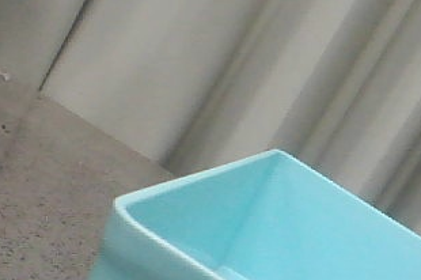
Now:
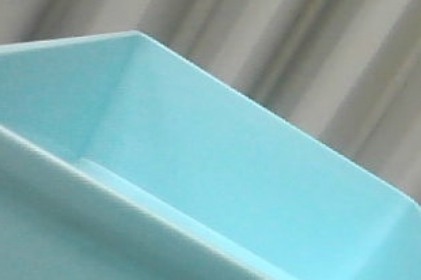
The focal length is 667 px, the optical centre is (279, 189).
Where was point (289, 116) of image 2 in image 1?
[415, 226]
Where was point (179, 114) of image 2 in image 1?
[313, 226]
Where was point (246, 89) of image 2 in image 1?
[371, 198]
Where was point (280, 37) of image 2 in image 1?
[406, 149]
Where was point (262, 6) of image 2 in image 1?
[389, 120]
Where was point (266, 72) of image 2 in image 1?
[392, 182]
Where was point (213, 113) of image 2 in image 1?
[345, 225]
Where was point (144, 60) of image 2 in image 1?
[282, 175]
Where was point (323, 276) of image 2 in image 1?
out of view
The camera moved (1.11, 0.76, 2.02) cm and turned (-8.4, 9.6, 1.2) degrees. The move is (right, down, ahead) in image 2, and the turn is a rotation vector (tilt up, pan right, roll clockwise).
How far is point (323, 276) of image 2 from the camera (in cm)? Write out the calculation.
In image 1: out of view, so can't triangulate
Estimated depth ≈ 49.3 cm
